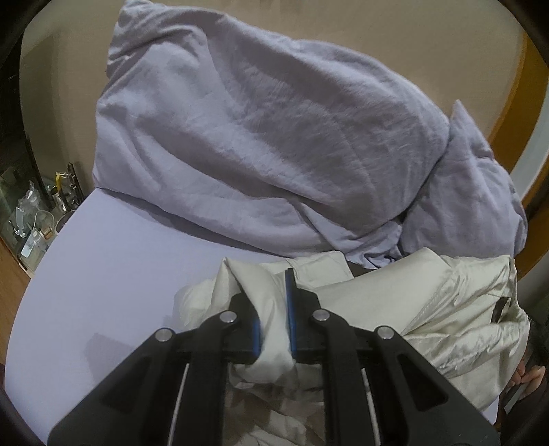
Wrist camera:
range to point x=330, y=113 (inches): 8.5
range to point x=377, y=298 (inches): 4.1
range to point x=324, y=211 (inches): 11.8
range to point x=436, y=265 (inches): 4.6
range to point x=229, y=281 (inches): 3.9
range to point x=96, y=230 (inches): 9.9
